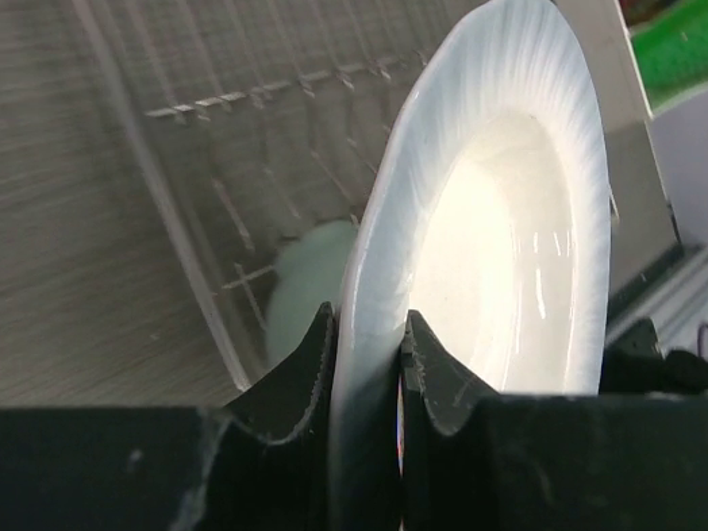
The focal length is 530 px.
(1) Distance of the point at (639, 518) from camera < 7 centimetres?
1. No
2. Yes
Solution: 2
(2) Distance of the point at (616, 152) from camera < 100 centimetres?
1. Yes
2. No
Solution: 1
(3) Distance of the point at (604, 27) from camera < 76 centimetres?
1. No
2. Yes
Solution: 2
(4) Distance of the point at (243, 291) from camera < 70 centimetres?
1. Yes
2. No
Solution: 1
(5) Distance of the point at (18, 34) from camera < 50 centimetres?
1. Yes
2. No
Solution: 1
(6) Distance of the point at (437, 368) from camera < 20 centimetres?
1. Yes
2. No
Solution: 1
